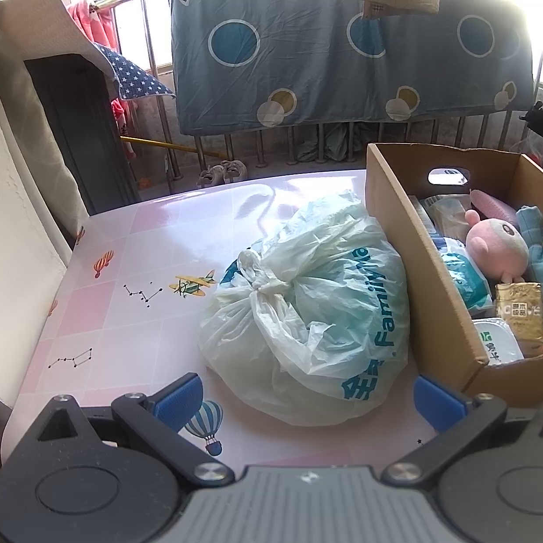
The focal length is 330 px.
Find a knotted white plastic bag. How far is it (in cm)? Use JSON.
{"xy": [305, 316], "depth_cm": 29.3}
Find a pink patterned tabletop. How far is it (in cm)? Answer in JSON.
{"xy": [138, 316], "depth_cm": 40.4}
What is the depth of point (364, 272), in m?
0.298
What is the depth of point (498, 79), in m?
1.150
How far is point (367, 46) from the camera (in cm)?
108.2
